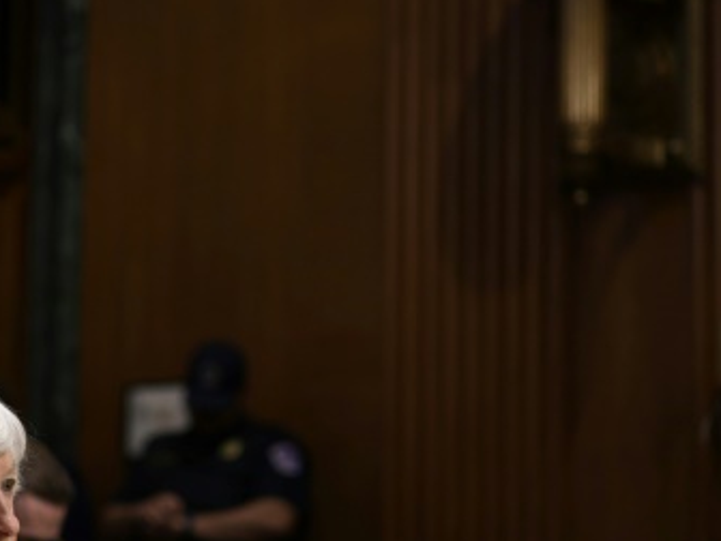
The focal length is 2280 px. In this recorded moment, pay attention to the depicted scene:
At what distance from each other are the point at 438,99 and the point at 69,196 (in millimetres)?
1478

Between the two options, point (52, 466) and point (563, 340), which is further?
point (563, 340)

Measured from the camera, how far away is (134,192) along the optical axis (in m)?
7.98

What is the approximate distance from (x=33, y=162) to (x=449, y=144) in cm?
176

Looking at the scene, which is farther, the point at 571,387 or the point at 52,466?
the point at 571,387

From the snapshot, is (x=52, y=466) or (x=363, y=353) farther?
(x=363, y=353)

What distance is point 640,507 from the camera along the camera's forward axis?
22.9 ft

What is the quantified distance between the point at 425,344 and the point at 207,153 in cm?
110

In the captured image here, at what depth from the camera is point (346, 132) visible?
299 inches

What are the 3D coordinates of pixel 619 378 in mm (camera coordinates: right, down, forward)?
(790, 332, 7045)

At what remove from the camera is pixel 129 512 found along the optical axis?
7153 millimetres

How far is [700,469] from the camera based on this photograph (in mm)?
6881

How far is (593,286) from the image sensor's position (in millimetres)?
7118

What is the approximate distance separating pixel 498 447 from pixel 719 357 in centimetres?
76

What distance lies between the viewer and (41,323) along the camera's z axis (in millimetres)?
8105

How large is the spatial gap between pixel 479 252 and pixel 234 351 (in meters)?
0.84

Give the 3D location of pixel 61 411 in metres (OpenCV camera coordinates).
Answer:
(-1.05, 0.49, 7.97)

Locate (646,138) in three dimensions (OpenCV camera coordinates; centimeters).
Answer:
(85, -39, 689)

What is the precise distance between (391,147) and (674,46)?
0.99m

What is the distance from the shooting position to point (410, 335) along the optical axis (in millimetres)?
7375

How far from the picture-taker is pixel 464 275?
24.0 ft
